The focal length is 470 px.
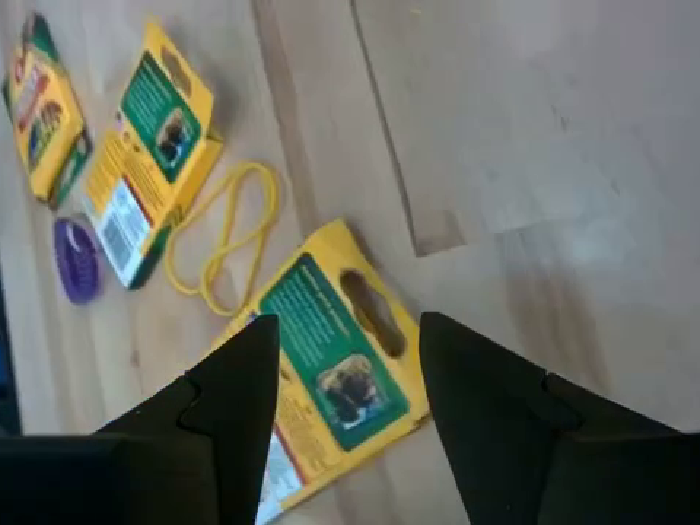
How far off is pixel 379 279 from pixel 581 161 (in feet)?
0.22

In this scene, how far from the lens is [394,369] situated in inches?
5.87

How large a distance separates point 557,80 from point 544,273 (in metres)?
0.05

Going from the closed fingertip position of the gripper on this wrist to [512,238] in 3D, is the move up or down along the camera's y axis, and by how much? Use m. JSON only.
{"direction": "up", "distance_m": 0.025}

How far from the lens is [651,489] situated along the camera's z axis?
4.8 centimetres

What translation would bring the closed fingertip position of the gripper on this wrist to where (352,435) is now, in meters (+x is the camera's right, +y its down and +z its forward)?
(-0.002, 0.040, 0.049)

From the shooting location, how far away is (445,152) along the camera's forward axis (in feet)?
0.48

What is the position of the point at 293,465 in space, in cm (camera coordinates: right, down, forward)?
(-2.1, 7.5, 17.3)

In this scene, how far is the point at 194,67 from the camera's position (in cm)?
21.4

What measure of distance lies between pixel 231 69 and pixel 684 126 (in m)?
0.16

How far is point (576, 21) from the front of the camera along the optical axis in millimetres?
126

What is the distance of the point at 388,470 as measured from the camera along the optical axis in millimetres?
162

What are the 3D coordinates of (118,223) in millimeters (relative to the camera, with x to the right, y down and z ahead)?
(-119, -20, 236)

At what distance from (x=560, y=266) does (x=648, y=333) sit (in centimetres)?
2.5

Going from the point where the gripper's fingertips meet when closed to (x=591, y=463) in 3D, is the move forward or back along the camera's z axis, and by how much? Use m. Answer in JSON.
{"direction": "back", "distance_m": 0.054}

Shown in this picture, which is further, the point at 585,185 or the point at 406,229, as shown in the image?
the point at 406,229

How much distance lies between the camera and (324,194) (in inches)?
6.85

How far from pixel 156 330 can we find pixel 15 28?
0.892 ft

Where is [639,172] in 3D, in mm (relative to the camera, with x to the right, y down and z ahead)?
(70, -22, 119)

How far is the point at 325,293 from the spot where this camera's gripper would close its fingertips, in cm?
5.4

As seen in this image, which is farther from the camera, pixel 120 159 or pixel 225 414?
pixel 120 159

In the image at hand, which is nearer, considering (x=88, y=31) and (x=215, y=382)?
(x=215, y=382)

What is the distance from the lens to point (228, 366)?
0.248 ft

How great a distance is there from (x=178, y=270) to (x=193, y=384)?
0.17 metres

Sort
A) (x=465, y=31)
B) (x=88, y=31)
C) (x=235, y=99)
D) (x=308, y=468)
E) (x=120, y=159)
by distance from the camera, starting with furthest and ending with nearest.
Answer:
(x=88, y=31), (x=120, y=159), (x=235, y=99), (x=308, y=468), (x=465, y=31)

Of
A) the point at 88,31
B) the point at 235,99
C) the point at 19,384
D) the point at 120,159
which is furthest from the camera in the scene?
the point at 19,384

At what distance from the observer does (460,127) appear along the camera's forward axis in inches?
5.69
